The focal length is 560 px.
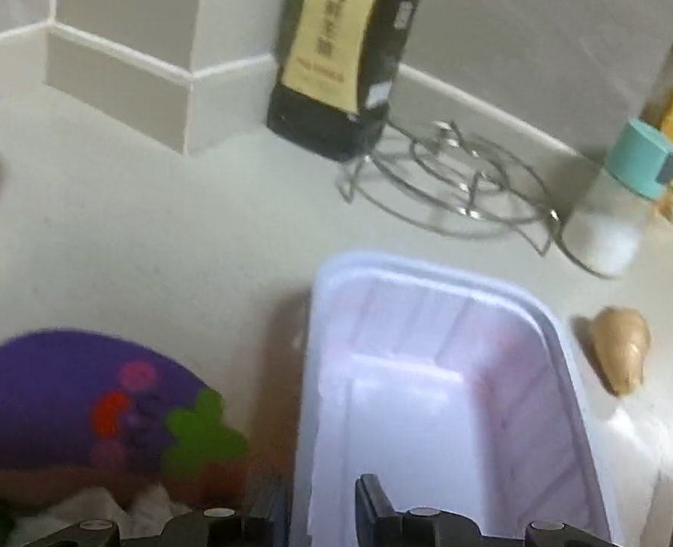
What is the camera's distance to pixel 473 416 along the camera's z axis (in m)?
0.26

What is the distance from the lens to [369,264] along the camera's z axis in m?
0.25

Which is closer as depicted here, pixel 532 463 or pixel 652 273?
pixel 532 463

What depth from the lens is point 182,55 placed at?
0.37m

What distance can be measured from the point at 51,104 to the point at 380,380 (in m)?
0.37

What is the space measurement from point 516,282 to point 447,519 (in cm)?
29.2

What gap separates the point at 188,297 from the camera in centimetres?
28.2

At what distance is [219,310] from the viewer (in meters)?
0.28

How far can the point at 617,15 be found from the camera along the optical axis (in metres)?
0.37

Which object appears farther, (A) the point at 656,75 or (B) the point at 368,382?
(A) the point at 656,75

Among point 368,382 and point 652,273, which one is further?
point 652,273

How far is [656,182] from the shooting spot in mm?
354

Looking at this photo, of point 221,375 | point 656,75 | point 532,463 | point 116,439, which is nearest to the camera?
point 116,439

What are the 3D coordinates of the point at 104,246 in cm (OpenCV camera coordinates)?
(-13.0, -1.8, 29.9)

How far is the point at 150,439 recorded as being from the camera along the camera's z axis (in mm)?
179

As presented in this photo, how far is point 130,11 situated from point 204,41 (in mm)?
77

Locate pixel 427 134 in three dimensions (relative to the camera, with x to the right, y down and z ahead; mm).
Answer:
(79, -123, 477)

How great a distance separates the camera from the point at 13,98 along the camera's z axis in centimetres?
42.4

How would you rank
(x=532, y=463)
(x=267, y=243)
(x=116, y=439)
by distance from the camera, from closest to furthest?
(x=116, y=439)
(x=532, y=463)
(x=267, y=243)

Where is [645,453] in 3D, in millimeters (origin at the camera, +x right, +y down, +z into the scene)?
(176, 96, 271)

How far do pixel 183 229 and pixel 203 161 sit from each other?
8.7 cm

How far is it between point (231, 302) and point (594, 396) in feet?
0.69

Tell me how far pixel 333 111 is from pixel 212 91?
91 mm
